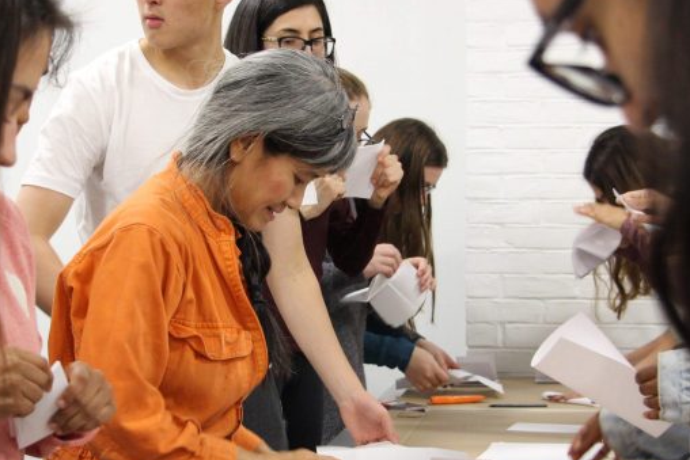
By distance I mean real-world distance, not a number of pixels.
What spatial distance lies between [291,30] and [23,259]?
1.79m

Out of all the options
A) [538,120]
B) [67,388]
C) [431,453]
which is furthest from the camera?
[538,120]

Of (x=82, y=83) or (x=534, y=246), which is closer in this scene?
(x=82, y=83)

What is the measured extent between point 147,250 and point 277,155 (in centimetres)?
31

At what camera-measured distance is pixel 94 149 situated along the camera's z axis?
9.09 ft

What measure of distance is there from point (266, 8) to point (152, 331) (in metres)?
1.56

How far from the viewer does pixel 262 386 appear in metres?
2.68

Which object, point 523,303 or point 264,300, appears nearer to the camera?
point 264,300

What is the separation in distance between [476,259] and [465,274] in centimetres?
13

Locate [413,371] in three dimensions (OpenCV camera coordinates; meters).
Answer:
(0.18, 0.37, 3.67)

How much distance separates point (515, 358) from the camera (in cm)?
469

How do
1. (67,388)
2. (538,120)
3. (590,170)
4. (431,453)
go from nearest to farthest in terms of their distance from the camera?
(67,388) → (431,453) → (590,170) → (538,120)

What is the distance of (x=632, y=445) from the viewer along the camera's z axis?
217cm

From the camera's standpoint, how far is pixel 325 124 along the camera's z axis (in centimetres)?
212

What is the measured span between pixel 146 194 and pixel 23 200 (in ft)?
2.52

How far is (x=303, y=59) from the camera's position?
216 cm

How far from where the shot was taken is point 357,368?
3.56m

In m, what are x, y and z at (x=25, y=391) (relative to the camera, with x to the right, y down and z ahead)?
(-0.31, 0.16, 1.36)

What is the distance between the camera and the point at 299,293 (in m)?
2.68

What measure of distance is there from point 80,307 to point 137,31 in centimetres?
328

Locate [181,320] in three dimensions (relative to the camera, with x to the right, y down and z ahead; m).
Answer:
(-0.23, 0.13, 1.96)

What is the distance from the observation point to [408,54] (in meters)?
4.91
